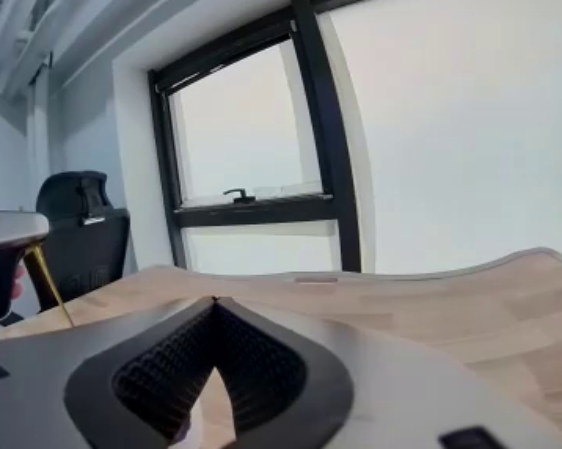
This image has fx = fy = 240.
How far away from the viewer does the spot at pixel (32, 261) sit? 48.6 centimetres
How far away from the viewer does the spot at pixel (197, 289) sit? 67.1 centimetres
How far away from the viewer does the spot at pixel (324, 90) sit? 80.3 centimetres
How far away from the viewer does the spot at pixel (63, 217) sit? 58.1 centimetres
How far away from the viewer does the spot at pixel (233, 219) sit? 109.1 centimetres
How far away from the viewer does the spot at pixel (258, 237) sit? 111.4 centimetres
